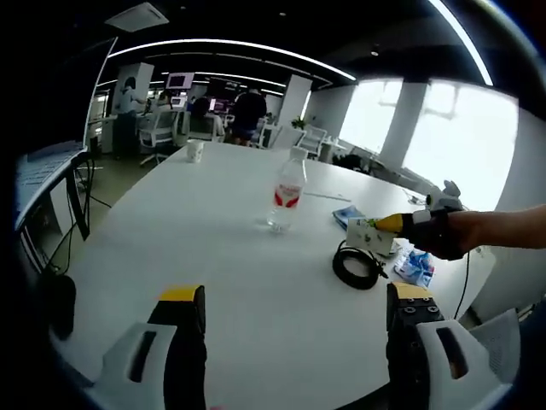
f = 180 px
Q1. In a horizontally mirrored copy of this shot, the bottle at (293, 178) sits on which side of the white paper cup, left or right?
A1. left

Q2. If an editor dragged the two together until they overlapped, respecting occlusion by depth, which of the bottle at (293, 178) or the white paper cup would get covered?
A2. the white paper cup

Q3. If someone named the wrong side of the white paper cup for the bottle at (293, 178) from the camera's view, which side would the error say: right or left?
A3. left

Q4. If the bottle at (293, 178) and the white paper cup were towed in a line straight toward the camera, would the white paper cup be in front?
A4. no

